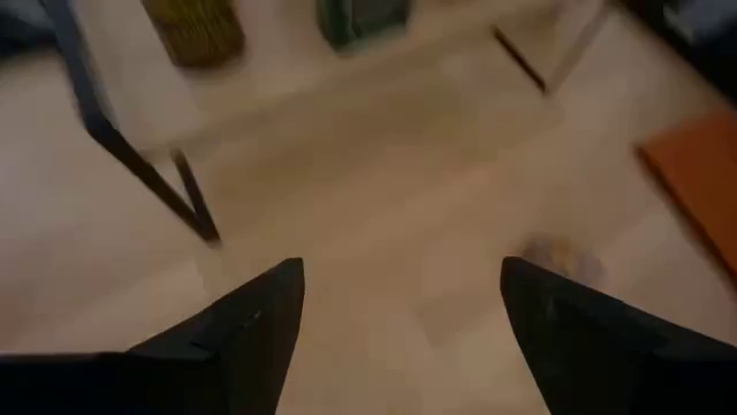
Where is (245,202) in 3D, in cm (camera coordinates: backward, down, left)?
(-35.6, -0.8, 12.0)

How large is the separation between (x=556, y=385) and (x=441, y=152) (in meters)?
0.33

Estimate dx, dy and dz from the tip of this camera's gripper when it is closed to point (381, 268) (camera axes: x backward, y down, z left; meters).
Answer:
(-0.233, 0.033, 0.001)

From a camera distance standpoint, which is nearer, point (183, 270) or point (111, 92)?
point (111, 92)

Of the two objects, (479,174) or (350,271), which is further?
(479,174)

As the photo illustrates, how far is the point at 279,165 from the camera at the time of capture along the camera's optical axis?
1.229ft

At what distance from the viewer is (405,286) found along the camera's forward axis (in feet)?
1.11

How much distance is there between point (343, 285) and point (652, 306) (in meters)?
0.29

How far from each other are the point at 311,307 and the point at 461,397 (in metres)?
0.14

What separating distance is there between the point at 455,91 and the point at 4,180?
0.46 m

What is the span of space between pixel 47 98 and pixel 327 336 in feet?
1.23

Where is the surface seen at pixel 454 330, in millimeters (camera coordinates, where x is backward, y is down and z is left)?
(-326, 104, -73)

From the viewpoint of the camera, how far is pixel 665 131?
17.27 inches

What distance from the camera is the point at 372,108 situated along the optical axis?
41.2 centimetres

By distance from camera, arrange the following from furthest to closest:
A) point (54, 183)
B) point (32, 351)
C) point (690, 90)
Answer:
1. point (690, 90)
2. point (54, 183)
3. point (32, 351)

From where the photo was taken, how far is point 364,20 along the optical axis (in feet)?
0.77

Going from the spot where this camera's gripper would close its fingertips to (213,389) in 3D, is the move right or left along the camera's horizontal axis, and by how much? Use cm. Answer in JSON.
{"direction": "left", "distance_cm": 3.4}

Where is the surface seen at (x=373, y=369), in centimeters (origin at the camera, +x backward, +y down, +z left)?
(-30.8, 13.1, -0.2)

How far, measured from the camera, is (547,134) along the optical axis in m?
0.42

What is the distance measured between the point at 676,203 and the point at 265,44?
0.44m

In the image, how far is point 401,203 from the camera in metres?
0.37

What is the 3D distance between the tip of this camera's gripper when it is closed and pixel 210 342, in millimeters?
61

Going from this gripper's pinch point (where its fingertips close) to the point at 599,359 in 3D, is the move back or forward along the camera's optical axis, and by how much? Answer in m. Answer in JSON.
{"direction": "back", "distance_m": 0.041}

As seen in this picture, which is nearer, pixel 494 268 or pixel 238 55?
pixel 238 55

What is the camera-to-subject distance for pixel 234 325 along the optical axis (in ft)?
0.22

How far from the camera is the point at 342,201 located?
365 mm

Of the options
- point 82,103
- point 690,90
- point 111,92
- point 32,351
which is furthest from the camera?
point 690,90
